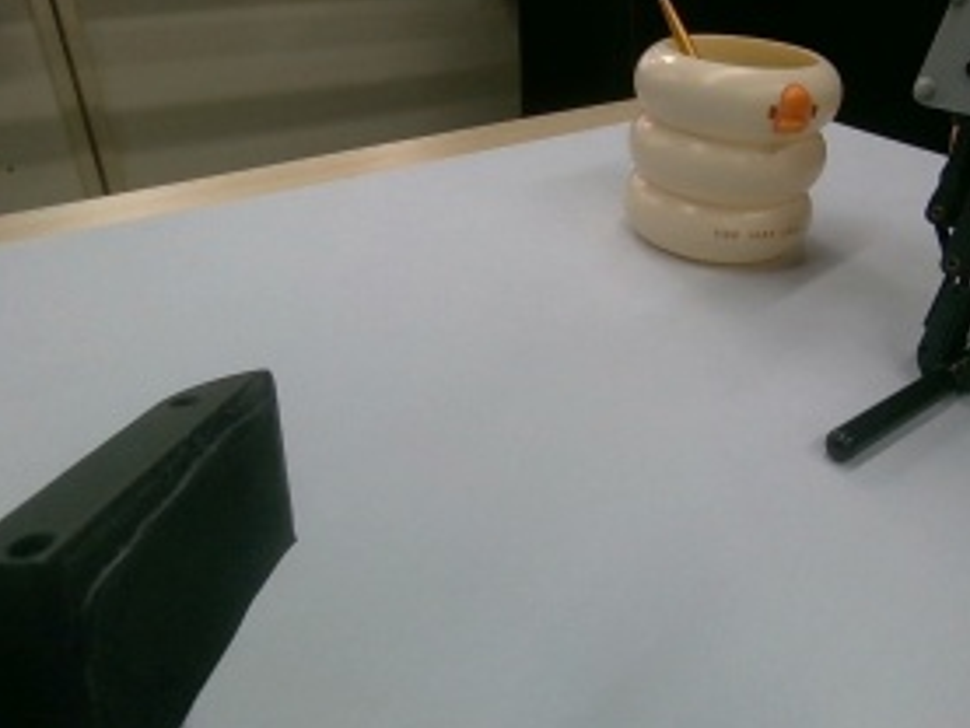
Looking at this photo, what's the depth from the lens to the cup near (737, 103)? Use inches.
13.5 inches
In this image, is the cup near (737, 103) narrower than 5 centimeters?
nope
